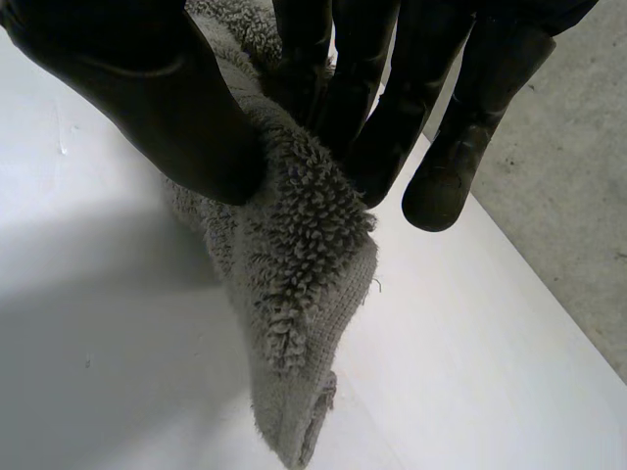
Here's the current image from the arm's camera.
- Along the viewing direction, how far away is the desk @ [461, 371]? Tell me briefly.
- Depth: 10.4 inches.
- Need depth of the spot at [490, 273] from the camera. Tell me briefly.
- I'd say 17.4 inches.
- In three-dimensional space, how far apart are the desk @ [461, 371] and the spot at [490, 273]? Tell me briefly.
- About 8.3 inches.
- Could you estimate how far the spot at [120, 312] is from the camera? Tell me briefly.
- I'd estimate 5.2 inches.
